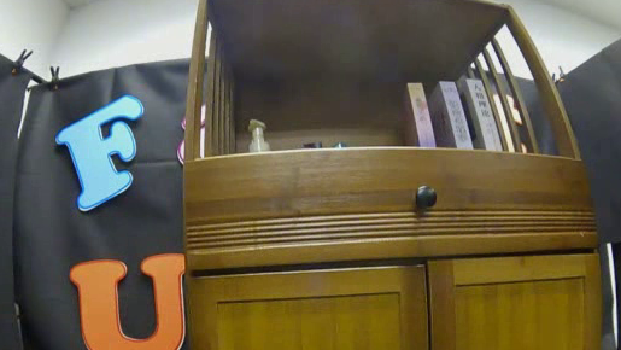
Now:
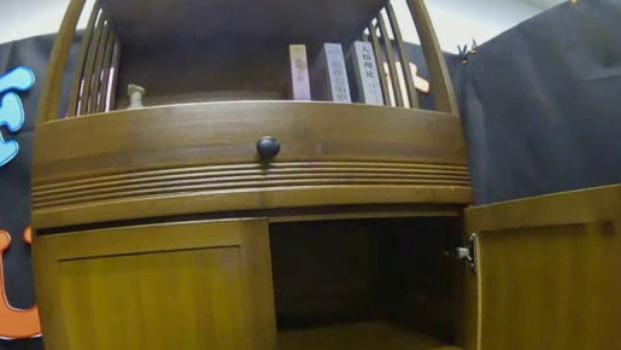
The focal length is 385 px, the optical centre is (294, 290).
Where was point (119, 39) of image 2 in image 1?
[233, 72]
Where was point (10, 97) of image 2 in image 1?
[119, 126]
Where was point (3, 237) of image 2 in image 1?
[118, 267]
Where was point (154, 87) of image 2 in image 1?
[271, 122]
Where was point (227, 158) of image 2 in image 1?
[385, 206]
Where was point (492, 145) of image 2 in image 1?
[590, 176]
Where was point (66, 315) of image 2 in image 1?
out of view
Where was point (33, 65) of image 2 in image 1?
[140, 95]
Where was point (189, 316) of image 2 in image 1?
out of view
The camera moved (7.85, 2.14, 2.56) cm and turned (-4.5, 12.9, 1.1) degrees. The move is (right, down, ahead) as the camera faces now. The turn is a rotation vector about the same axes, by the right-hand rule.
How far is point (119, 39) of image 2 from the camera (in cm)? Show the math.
Same point in image 1: (233, 72)
Lens distortion: too large to triangulate
Depth by eye: about 58.1 cm
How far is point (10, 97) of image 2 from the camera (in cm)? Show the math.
Same point in image 1: (119, 126)
Lens distortion: too large to triangulate
Depth by eye: about 66.0 cm
